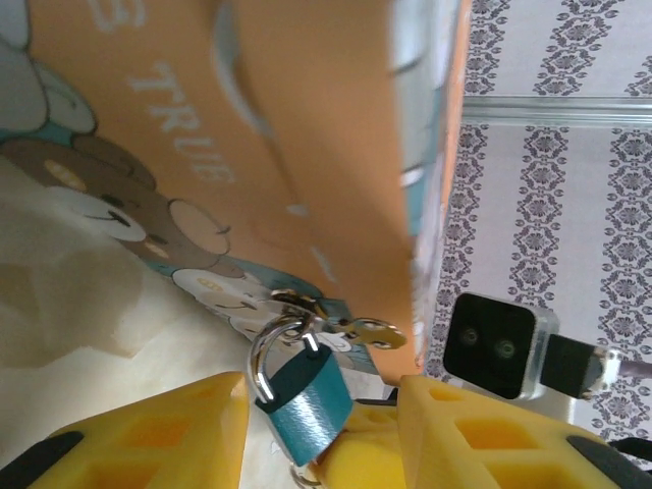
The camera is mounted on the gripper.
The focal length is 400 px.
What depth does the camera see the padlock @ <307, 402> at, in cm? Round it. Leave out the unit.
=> 11
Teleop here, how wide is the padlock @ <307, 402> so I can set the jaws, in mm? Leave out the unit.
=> 25
